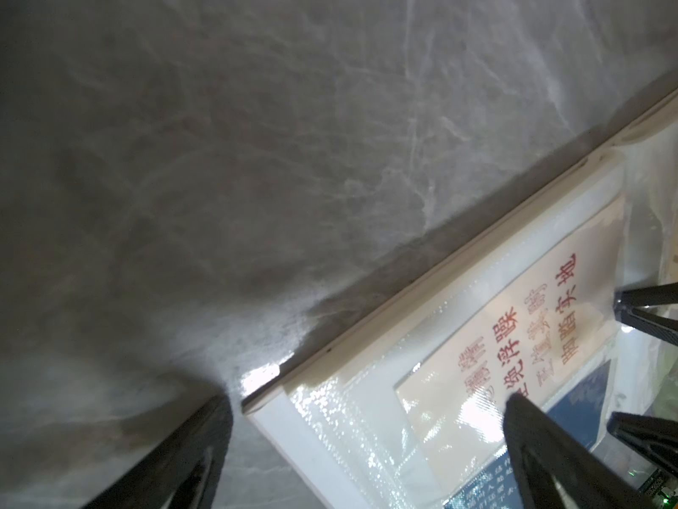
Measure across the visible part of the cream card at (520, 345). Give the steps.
Real size ≈ 15.4 cm
Edge pixels: (421, 443), (619, 248)
Size in the image = √((619 − 421)² + (443 − 248)²) = 278 px
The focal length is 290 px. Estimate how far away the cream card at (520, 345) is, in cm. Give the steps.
Distance = focal length × real size / size in the image = 290 × 15.4 / 278 = 16.1 cm
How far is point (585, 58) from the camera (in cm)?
12.4
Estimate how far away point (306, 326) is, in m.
0.102
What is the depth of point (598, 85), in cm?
13.2
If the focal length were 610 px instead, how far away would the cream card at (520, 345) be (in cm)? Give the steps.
Distance = focal length × real size / size in the image = 610 × 15.4 / 278 = 33.8 cm
